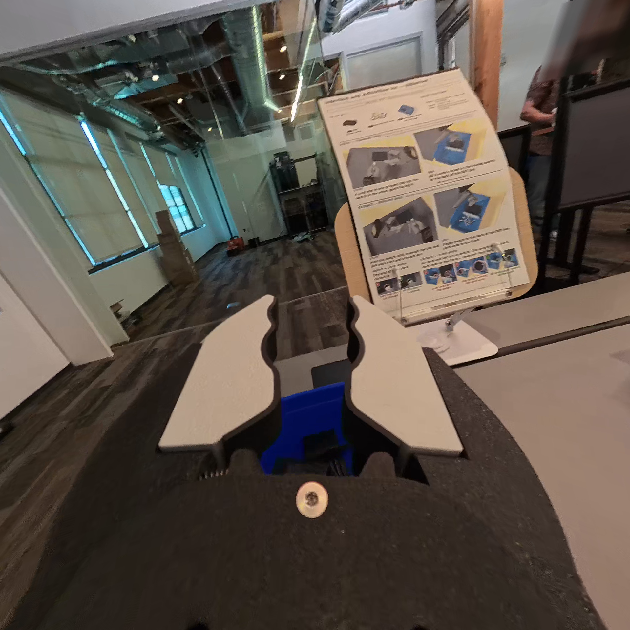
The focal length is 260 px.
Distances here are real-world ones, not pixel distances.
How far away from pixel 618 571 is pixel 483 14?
3.460 metres

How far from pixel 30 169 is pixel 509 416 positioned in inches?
189.46

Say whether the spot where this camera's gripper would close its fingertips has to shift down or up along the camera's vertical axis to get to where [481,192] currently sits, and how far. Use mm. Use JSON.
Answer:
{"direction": "up", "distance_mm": 206}

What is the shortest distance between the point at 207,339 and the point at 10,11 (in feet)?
11.119

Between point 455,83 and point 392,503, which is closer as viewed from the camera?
point 392,503

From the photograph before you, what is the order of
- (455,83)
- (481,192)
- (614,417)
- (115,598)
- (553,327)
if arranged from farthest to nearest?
1. (553,327)
2. (455,83)
3. (481,192)
4. (614,417)
5. (115,598)

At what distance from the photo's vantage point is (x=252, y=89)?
15.427 feet

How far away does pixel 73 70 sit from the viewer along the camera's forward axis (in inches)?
105.28

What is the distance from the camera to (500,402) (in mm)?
432

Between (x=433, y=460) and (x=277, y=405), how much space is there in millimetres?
40

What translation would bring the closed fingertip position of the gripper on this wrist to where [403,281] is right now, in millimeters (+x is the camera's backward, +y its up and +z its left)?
(-323, 52, -156)

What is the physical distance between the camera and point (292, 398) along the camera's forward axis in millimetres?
403

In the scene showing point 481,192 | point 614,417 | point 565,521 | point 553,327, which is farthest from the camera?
point 553,327

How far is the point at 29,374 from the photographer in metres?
2.361

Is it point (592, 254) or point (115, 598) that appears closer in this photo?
point (115, 598)

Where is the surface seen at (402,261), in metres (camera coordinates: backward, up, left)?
(-0.467, 0.094, -0.154)

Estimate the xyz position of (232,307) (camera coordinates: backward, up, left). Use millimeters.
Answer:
(-3336, 93, 1038)

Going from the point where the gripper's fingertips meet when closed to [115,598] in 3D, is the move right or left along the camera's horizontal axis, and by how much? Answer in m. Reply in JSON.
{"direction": "left", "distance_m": 0.028}

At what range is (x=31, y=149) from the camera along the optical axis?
313.5 cm

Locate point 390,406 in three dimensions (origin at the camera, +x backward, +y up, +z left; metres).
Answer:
(-0.072, -0.025, -0.021)

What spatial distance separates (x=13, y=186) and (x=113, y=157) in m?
2.925

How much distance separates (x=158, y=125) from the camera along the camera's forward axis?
15.983ft

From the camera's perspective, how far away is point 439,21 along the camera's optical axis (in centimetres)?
332.6

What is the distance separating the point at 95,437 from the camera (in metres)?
1.701

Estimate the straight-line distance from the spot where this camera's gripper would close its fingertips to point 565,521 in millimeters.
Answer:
385

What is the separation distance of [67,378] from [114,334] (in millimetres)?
629

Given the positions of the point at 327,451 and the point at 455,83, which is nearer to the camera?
the point at 327,451
